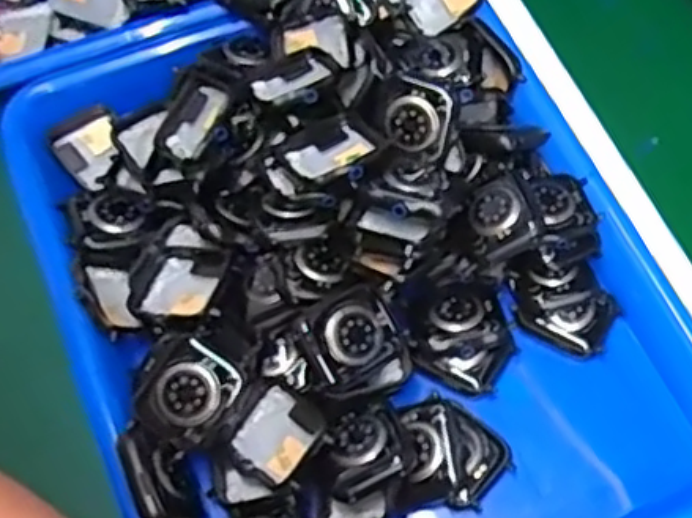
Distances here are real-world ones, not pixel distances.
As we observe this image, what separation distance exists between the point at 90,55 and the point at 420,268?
8.45 inches

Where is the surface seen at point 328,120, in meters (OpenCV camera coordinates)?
(-0.006, -0.064, 0.422)

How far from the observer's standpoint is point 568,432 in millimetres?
386

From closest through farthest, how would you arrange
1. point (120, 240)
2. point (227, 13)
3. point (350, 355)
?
point (350, 355) < point (120, 240) < point (227, 13)

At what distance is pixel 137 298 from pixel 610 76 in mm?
695

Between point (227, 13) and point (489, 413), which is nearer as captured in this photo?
point (489, 413)

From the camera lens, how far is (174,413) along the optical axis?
377mm

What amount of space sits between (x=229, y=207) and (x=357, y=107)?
0.074 metres

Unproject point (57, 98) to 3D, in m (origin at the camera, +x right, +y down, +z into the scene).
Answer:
(-0.136, -0.078, 0.473)

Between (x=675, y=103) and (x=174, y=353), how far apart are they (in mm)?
745

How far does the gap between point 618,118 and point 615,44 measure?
8.5 cm

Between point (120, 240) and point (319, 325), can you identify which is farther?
point (120, 240)

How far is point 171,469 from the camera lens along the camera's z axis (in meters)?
0.376

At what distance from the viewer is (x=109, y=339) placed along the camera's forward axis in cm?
41.2

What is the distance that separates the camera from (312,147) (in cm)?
41.9

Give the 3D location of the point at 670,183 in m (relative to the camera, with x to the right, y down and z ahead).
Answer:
(0.381, -0.090, 0.997)

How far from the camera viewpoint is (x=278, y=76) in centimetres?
44.4

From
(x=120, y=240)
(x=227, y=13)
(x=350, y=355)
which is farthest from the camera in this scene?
(x=227, y=13)

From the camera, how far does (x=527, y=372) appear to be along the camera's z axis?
0.402m

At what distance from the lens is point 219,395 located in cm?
37.8

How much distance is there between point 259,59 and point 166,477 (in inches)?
8.10

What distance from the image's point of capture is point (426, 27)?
0.478m
